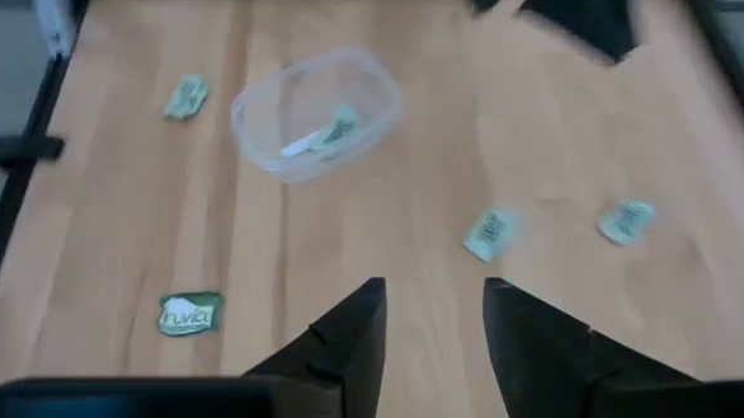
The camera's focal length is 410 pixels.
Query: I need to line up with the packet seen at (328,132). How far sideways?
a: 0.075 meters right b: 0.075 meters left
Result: b
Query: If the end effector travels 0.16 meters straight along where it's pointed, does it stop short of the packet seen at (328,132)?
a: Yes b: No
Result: a
